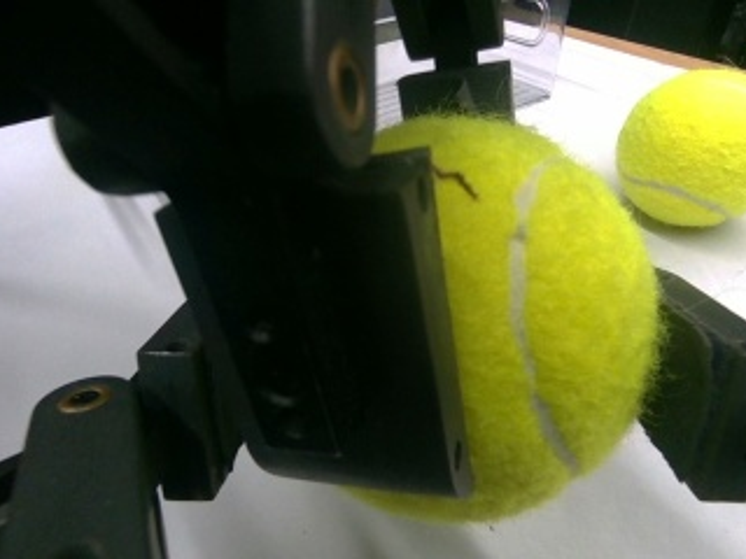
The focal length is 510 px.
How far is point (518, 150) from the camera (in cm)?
6.9
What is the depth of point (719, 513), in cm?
13.3
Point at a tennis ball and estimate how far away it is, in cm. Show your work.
Pixel: (709, 131)
Edge pixels: (705, 71), (705, 224)
Size in pixels = 224 - 71 = 153 px
Real size ≈ 6.2 cm
Depth = focal length × real size / size in pixels = 510 × 6.2 / 153 = 20.7 cm
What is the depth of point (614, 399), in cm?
7.0
